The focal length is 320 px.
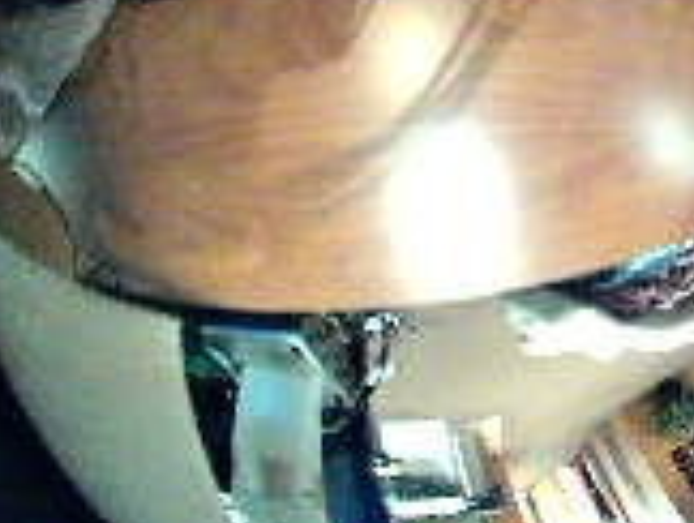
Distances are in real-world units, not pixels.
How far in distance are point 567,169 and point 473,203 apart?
0.177 feet

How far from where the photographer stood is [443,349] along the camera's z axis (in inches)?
73.25

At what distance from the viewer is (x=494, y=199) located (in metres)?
0.155

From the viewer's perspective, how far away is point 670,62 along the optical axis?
3.04 inches

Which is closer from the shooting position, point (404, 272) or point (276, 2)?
point (276, 2)

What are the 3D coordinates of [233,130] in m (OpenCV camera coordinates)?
(-0.056, -0.053, 0.153)

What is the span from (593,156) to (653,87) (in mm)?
51

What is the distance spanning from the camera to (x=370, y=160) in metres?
0.149

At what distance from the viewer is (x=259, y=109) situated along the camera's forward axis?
0.465 feet

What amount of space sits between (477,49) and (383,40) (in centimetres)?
3.9

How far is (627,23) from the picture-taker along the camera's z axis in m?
0.072

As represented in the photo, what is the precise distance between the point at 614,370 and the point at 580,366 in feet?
2.001

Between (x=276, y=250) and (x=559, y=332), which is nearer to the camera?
(x=276, y=250)

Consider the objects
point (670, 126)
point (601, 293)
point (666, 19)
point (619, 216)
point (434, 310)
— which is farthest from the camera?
point (434, 310)

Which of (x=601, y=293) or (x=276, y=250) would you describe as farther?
(x=601, y=293)

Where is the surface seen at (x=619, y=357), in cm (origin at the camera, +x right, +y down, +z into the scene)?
(203.0, 104.4, 218.2)

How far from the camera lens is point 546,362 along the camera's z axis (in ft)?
6.782

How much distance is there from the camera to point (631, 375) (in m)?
2.556

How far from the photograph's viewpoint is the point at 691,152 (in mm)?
110

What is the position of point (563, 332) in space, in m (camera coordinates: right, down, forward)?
(0.308, 0.136, 0.449)

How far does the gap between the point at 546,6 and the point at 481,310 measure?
63.93 inches

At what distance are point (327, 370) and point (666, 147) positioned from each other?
42.5 centimetres

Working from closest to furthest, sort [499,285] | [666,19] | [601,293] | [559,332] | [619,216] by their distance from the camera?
[666,19] → [619,216] → [499,285] → [601,293] → [559,332]
